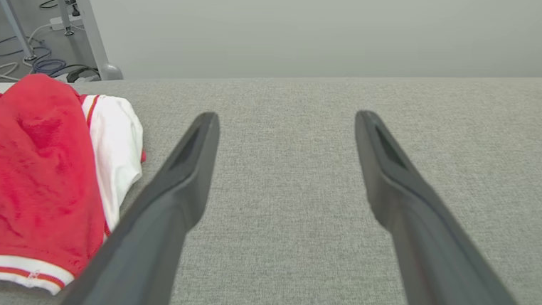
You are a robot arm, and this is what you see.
> Guess how far the garment at (3,189) is from the lens. A rough figure will do. Write numbers in words.
two hundred forty-one millimetres
> depth check: the spot at (236,26) beyond the spot at (343,241)?
yes
> How far is the spot at (33,49) from me, looking through this camera? A rough figure will do. Write numbers in words.
one thousand three hundred forty-nine millimetres
